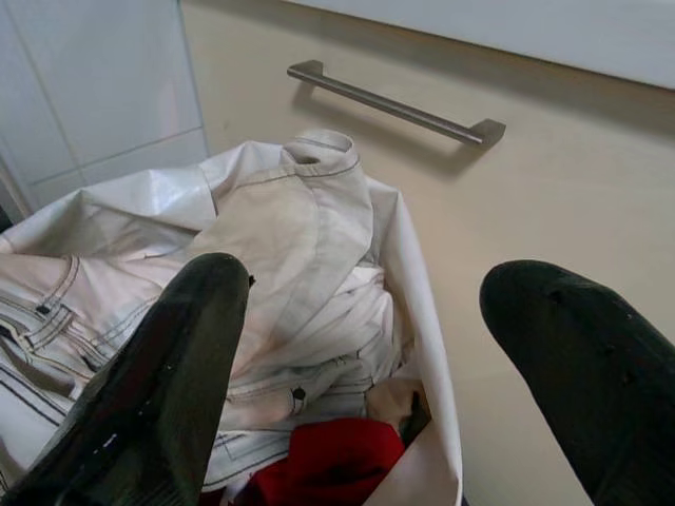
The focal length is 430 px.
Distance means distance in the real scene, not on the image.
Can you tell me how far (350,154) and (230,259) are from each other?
0.228m

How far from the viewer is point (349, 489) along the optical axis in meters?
0.250

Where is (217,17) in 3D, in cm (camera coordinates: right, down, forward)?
(-12.5, -24.1, 44.2)

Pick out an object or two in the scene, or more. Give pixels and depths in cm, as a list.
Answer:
- red garment (316,469): 25.5 cm

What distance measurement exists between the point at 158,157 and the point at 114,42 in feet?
0.458

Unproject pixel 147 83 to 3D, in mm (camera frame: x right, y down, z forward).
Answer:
(-226, -196, 503)

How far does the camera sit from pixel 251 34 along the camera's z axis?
41.1cm

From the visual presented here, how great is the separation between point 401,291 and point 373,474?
0.118 m

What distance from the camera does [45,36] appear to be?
42.5cm

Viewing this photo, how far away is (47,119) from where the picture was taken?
0.455m

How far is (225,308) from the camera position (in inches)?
3.41

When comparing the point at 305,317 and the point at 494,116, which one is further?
the point at 305,317

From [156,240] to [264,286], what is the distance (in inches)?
4.78

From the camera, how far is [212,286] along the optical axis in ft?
0.275

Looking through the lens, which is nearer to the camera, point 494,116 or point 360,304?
point 494,116

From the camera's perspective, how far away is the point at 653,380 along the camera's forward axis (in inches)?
2.35

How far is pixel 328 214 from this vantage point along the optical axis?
0.348 meters

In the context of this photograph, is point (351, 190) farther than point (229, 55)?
No
